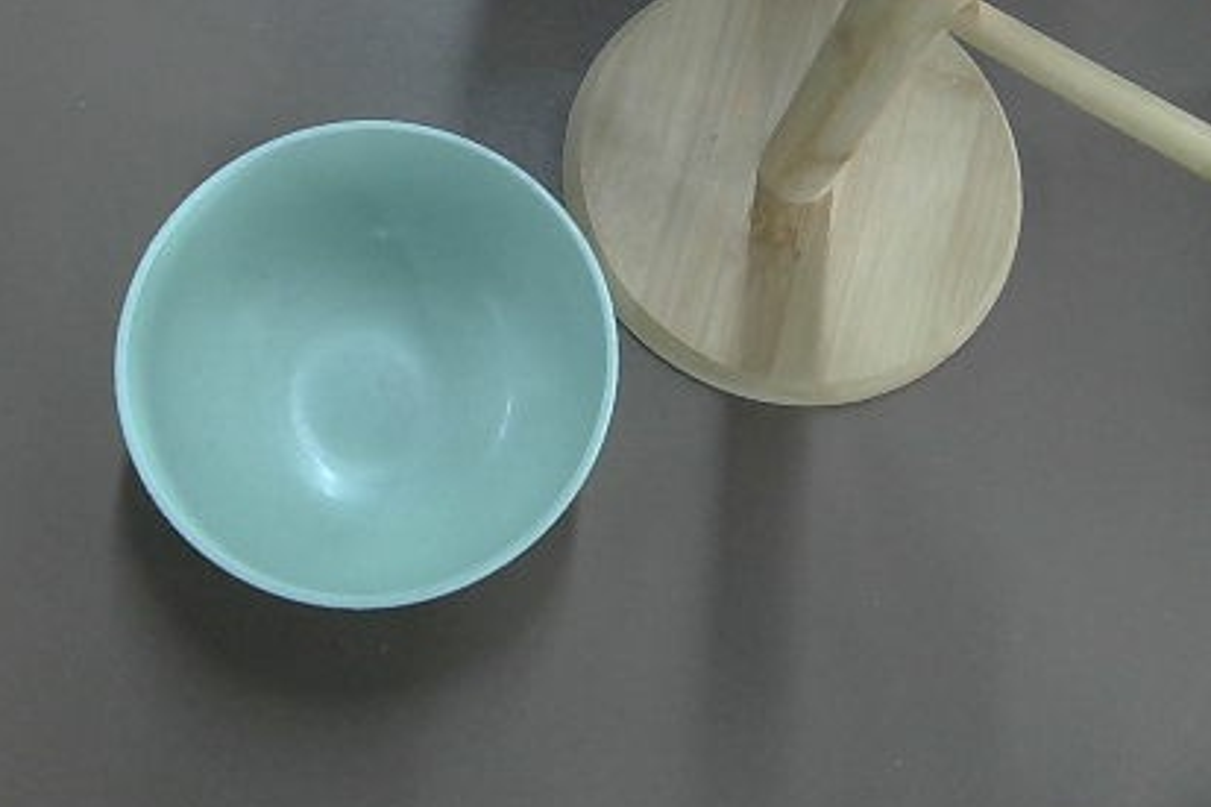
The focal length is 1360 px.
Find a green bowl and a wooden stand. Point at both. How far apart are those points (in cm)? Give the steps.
Green bowl: at (365, 356), depth ≈ 41.3 cm
Wooden stand: at (801, 218), depth ≈ 43.2 cm
Offset across the image ≈ 14.3 cm
Depth offset = 43.2 - 41.3 = 1.9 cm
Distance = √(offset across the image² + depth offset²) = √(14.3² + 1.9²) = 14.4 cm
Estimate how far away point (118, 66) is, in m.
0.447
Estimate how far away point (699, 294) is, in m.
0.424
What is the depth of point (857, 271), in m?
0.429
